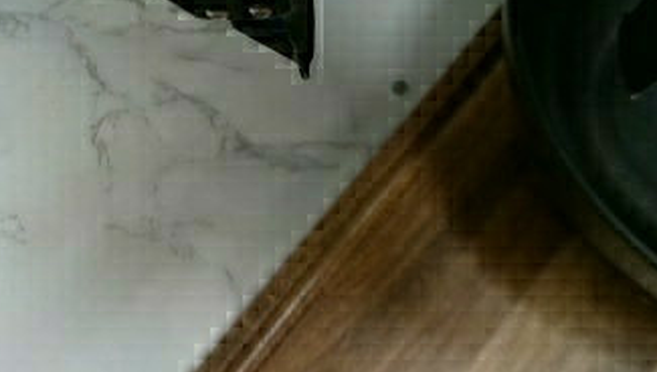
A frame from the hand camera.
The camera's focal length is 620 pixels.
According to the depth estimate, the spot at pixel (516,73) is 15 cm from the camera.
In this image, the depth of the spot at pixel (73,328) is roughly 22 cm.
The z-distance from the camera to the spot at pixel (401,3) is 24 cm.
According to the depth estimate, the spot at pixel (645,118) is 20 cm from the camera.
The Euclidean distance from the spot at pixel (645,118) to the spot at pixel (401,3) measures 10 cm.
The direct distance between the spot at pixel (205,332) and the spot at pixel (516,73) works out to 13 cm.
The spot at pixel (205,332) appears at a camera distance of 21 cm.
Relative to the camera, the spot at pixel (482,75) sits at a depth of 22 cm.
